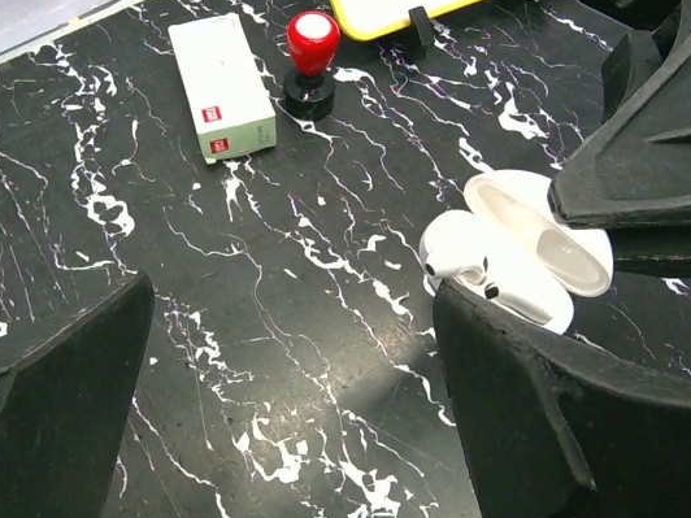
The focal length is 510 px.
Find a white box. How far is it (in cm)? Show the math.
Pixel: (234, 117)
Opposite edges: (187, 96), (259, 76)
Apparent size = sqrt((259 - 187)**2 + (96 - 76)**2) = 75 px
Real size ~ 5.4 cm
Distance from the camera = focal length * real size / apparent size = 510 * 5.4 / 75 = 36.7 cm
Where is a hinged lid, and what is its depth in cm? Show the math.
Pixel: (508, 196)
Opposite edges: (484, 173), (610, 277)
Apparent size = sqrt((610 - 484)**2 + (277 - 173)**2) = 163 px
Real size ~ 4.3 cm
Distance from the camera = focal length * real size / apparent size = 510 * 4.3 / 163 = 13.5 cm
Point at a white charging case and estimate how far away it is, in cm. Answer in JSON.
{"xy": [543, 260], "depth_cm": 14.7}
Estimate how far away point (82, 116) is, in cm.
39.5
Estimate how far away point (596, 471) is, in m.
0.067
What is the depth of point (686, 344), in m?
0.323
